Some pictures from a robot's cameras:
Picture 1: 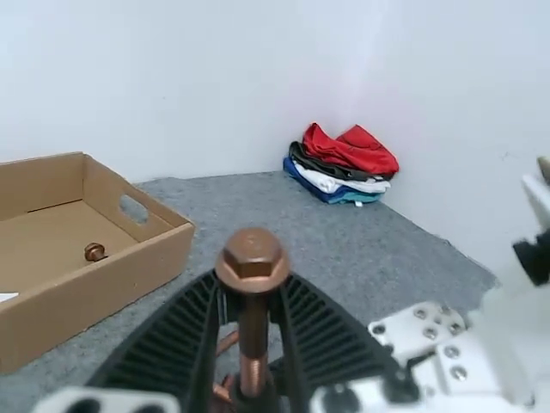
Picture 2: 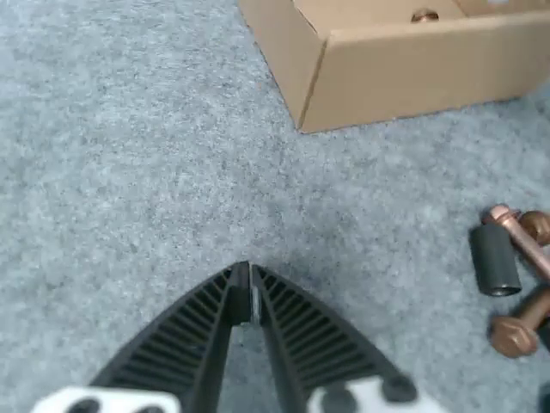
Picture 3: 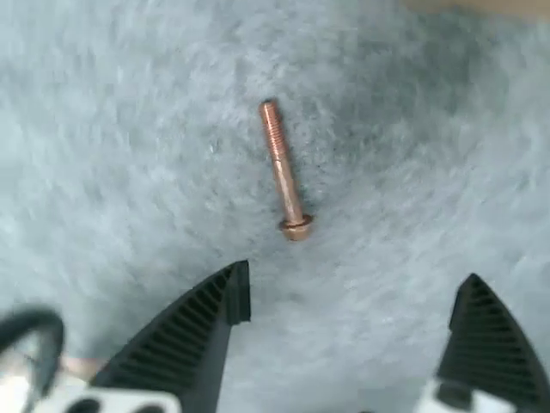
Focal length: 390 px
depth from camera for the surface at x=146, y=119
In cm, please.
20.0
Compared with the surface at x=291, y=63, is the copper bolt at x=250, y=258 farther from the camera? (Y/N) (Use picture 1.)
N
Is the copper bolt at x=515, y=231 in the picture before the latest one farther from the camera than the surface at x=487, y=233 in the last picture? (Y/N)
N
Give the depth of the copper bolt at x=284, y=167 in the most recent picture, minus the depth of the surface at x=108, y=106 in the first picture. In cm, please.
-28.3
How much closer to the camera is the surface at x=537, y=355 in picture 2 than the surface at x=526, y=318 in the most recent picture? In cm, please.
7.4
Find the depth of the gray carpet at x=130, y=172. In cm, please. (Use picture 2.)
20.2
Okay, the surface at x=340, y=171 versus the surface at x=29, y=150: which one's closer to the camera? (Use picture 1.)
surface at x=29, y=150
